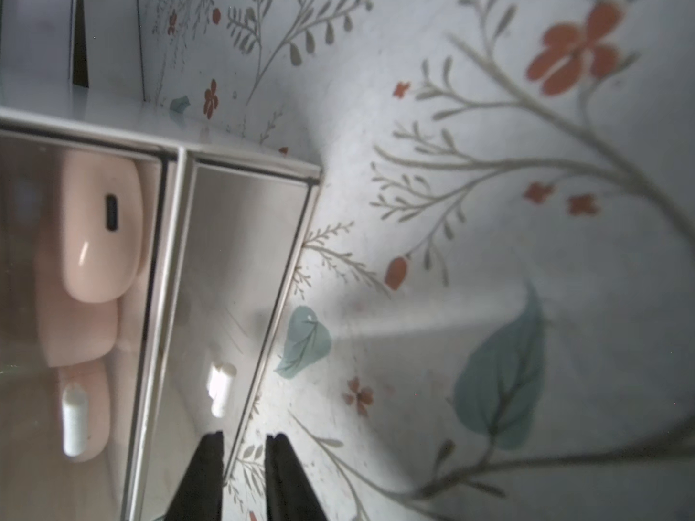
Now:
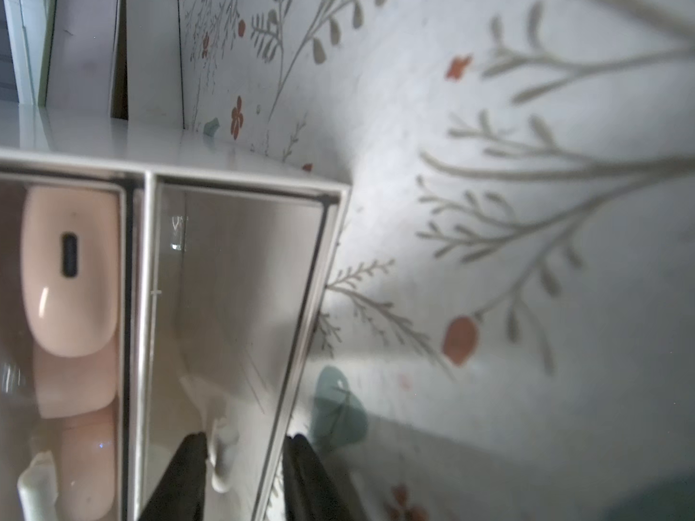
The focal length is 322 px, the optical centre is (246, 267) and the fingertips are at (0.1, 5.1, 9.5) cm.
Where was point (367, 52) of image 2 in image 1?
[337, 65]
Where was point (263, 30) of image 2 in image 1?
[240, 23]
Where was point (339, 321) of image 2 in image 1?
[309, 270]
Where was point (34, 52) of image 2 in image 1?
out of view
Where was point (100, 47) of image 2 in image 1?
[56, 6]
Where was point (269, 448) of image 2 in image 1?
[253, 380]
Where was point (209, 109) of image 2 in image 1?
[178, 86]
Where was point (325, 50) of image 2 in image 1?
[301, 56]
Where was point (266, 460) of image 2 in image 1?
[250, 388]
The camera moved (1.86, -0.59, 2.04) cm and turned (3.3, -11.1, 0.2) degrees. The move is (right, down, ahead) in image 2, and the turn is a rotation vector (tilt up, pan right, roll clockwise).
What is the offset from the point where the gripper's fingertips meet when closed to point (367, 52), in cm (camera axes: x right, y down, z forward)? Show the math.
In image 1: (337, 65)
Lens distortion: small
With the camera's turn undone = (337, 65) rotated by (-3.3, 11.1, -0.2) degrees = (404, 75)
Disparity in x = 404 - 367 = 37 px
Pixels from centre = 404 - 246 = 158 px
Depth = (focal length · move right - pixels from centre · move ahead) / disparity = (322 · 1.86 - 158 · 2.04) / 37 = (598.92 - 322.32) / 37 = 276.6 / 37 = 7.5 cm
Right of the camera ≈ 2.8 cm
Down from the camera ≈ -4.7 cm
From the fingertips = (right, down, depth) - fingertips = (2.8, -4.7, 7.5) - (0.1, 5.1, 9.5) = (2.7, -9.8, -2.0) cm
Between the fingers? no
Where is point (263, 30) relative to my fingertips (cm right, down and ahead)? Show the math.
In image 1: (240, 23)
Lens distortion: small
With the camera's turn undone = (240, 23) rotated by (-3.3, 11.1, -0.2) degrees = (301, 48)
Disparity in x = 301 - 263 = 38 px
Pixels from centre = 301 - 246 = 55 px
Depth = (focal length · move right - pixels from centre · move ahead) / disparity = (322 · 1.86 - 55 · 2.04) / 38 = (598.92 - 112.2) / 38 = 486.72 / 38 = 12.8 cm
Right of the camera ≈ 0.7 cm
Down from the camera ≈ -8.8 cm
From the fingertips = (right, down, depth) - fingertips = (0.7, -8.8, 12.8) - (0.1, 5.1, 9.5) = (0.6, -13.9, 3.3) cm
Between the fingers? no
